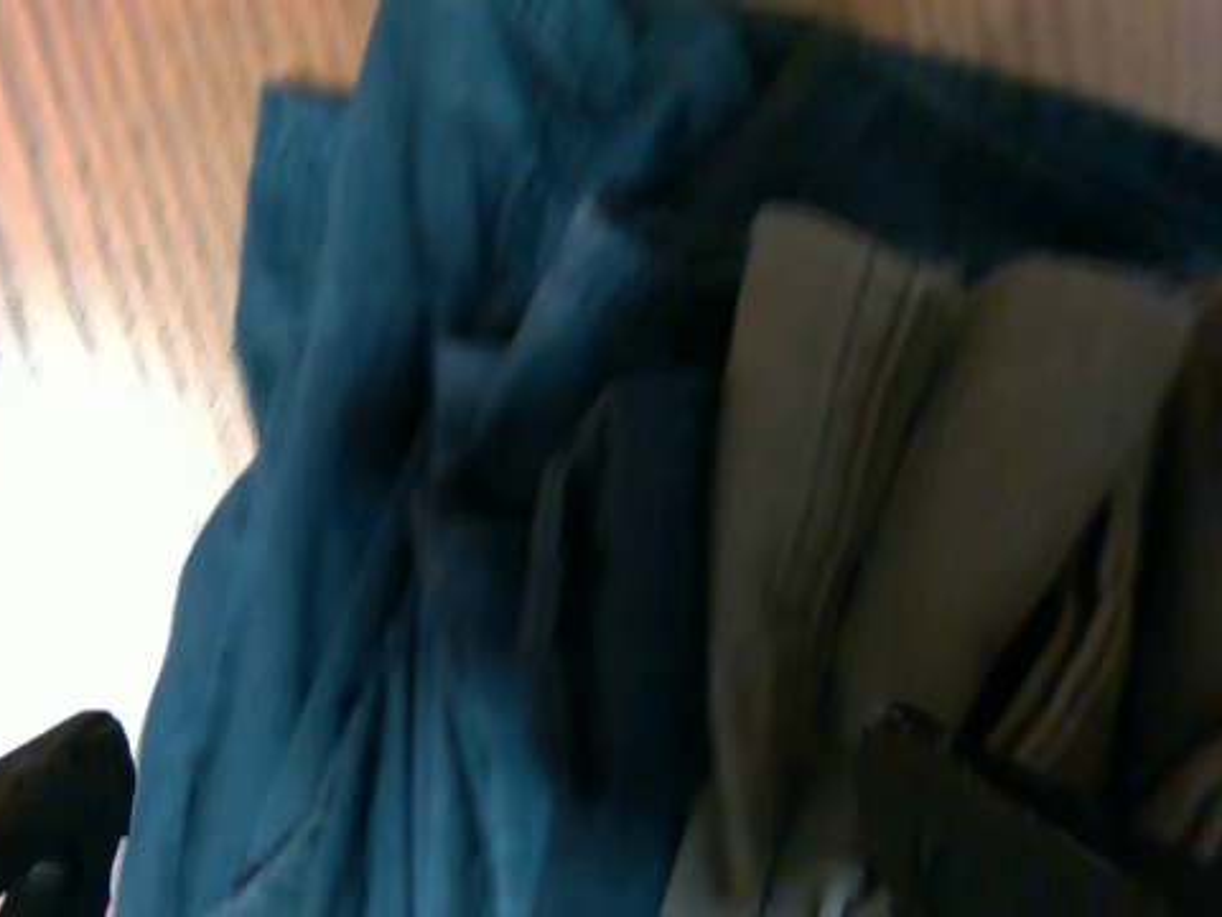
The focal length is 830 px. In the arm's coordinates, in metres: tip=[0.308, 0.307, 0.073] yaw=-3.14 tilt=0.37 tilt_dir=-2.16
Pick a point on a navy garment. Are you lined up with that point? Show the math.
Navy garment: pixel (505, 205)
Where the gripper would land: (408, 558)
Error right in the picture ~ 0.015 m
Error up in the picture ~ 0.071 m
Picture right, in the arm's axes = (cos(yaw), sin(yaw)) = (cos(-3.14), sin(-3.14)) = (-1.000, -0.002)
Picture up, in the arm's axes = (-sin(yaw), cos(yaw)) = (0.002, -1.000)
Move = error right * picture right + error up * picture up = 0.015 * (-1.000, -0.002) + 0.071 * (0.002, -1.000) = (-0.015, -0.071) m
New position = tip + move = (0.308, 0.307) + (-0.015, -0.071) = (0.293, 0.236) m
Length of the move = sqrt((-0.015)**2 + (-0.071)**2) = 0.073 m
Lined up (within 0.02 m)? 0.073 >= 0.02, so no
